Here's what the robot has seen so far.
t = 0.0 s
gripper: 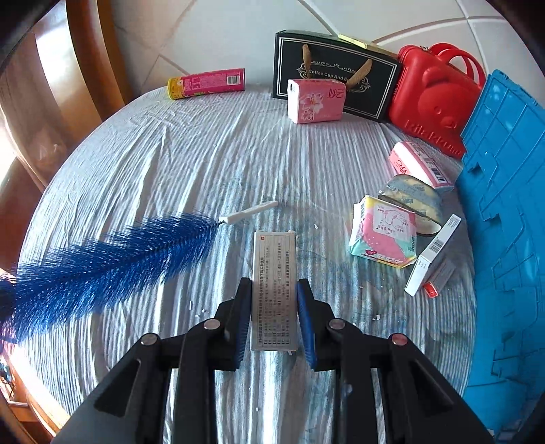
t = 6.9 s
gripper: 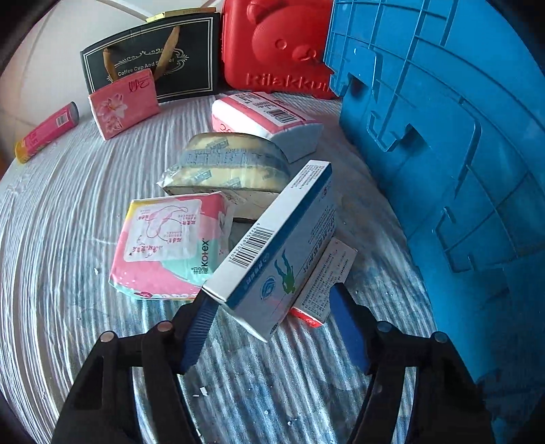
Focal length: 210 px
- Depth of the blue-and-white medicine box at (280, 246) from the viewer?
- approx. 11.4 centimetres
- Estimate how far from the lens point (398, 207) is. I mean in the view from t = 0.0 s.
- approx. 24.9 centimetres
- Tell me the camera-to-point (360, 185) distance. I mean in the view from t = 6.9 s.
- approx. 23.9 centimetres
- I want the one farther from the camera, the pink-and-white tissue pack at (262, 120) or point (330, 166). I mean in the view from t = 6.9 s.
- the pink-and-white tissue pack at (262, 120)
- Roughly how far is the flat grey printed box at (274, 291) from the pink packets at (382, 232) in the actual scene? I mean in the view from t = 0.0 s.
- approx. 17.5 centimetres
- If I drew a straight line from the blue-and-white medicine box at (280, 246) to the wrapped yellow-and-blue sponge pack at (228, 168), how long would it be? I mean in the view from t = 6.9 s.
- approx. 7.5 centimetres
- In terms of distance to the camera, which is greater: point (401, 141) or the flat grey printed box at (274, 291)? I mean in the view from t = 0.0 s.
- point (401, 141)
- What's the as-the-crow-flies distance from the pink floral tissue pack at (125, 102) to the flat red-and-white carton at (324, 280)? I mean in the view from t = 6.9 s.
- approx. 38.3 centimetres
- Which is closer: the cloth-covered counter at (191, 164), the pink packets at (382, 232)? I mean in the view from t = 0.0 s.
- the pink packets
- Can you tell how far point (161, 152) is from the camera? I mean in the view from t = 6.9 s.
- approx. 23.7 centimetres
